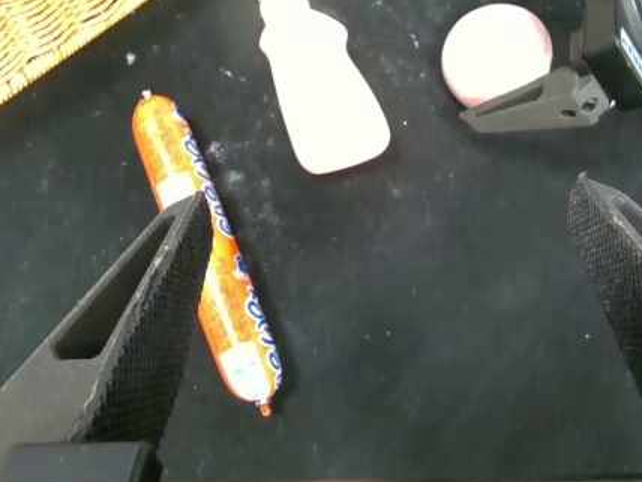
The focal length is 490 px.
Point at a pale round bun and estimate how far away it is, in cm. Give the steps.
Location: (498, 48)
Endpoints: (443, 71), (545, 27)
Size in pixels = √((545 − 443)² + (71 − 27)²) = 111 px
Real size ≈ 6.7 cm
Distance = focal length × real size / size in pixels = 490 × 6.7 / 111 = 29.6 cm
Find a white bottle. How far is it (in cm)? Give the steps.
Location: (335, 119)
Endpoints: (276, 87), (351, 61)
Size in pixels = √((351 − 276)² + (87 − 61)²) = 79 px
Real size ≈ 4.7 cm
Distance = focal length × real size / size in pixels = 490 × 4.7 / 79 = 29.2 cm
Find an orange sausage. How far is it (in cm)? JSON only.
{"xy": [231, 311], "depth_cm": 22.8}
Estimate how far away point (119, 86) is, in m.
0.276
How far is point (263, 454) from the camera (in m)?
0.235
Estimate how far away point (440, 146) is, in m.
0.301
